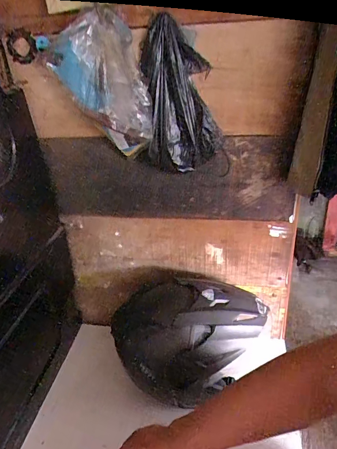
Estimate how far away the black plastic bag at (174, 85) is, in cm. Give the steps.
Opposite edges: (169, 13), (185, 172)
True size ~ 28.5 cm
Size in the image = sqrt((185 - 169)**2 + (172 - 13)**2) = 160 px
Focal length ~ 340 px
Distance = focal length * true size / size in the image = 340 * 28.5 / 160 = 60.6 cm
